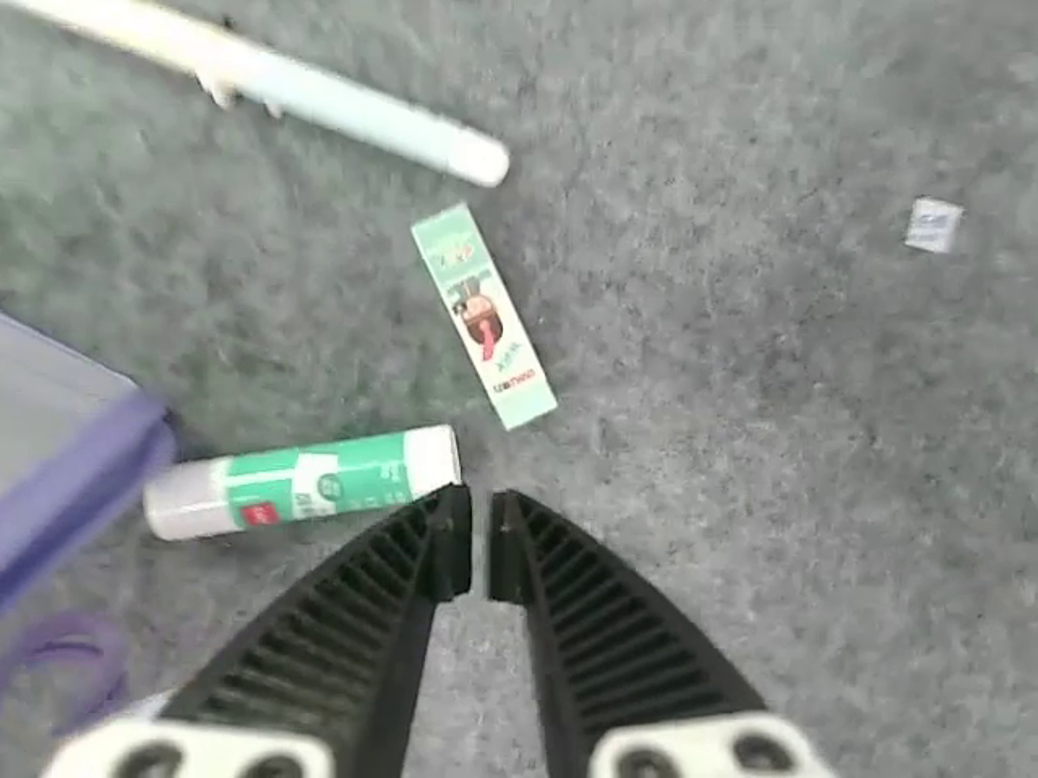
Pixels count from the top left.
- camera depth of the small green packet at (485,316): 19.7 centimetres
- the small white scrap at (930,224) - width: 1.5 centimetres
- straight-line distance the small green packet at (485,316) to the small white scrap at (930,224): 13.3 centimetres
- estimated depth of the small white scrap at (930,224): 21.4 centimetres
